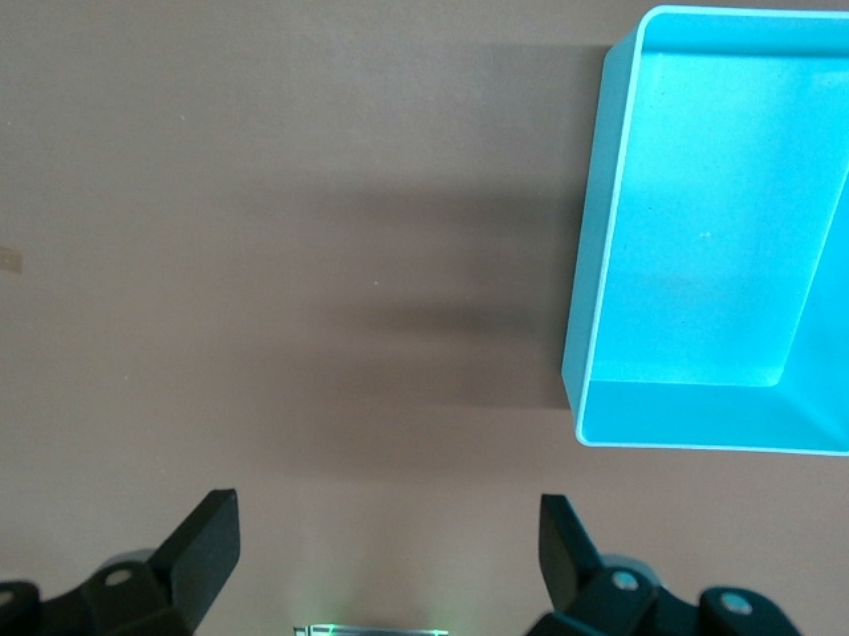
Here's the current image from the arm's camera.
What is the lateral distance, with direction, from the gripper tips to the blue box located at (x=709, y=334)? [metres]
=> right: 0.287 m
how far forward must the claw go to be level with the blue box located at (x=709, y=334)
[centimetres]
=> 33.3 cm
